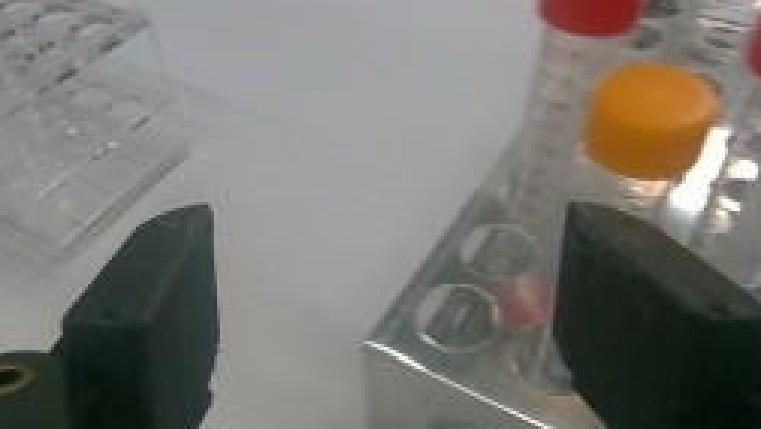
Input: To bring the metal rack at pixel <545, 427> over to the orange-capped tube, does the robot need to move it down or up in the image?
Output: up
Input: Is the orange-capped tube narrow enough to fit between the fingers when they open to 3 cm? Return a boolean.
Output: true
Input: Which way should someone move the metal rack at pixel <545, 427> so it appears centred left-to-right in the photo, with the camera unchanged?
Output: left
